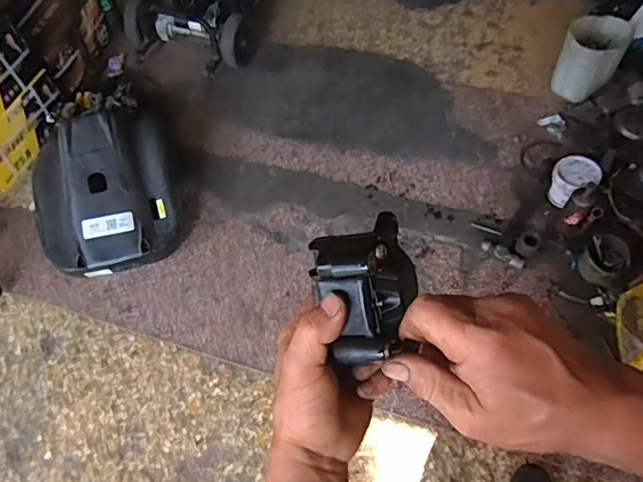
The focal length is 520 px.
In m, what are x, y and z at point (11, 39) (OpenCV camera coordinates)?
(-0.925, -0.603, 1.489)

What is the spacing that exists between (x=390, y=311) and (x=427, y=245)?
1.200 meters

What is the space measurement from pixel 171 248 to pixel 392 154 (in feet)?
2.458

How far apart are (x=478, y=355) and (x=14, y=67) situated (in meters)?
1.712

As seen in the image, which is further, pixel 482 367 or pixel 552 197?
pixel 552 197

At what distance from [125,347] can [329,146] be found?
871mm

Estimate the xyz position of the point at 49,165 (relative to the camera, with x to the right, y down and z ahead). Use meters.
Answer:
(-0.806, -0.225, 1.485)

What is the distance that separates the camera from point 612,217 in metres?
1.473

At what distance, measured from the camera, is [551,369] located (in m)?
0.286

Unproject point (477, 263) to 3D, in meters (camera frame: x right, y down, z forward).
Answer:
(0.429, 0.062, 1.456)

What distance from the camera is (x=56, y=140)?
4.851ft

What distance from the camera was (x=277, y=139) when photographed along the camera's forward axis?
5.610ft

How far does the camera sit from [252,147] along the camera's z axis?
1.694m

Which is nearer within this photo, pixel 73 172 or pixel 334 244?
pixel 334 244

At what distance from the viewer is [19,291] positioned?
147.0 centimetres

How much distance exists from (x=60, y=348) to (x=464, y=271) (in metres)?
1.140

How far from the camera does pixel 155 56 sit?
1.866 meters

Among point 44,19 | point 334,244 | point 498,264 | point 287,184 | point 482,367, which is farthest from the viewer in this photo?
point 44,19

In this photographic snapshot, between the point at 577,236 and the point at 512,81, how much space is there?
2.075 ft

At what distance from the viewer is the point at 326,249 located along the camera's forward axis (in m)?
0.335

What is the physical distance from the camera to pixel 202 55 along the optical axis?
1855mm

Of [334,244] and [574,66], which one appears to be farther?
[574,66]

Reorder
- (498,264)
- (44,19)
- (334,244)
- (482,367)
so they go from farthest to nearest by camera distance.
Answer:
(44,19) > (498,264) > (334,244) > (482,367)
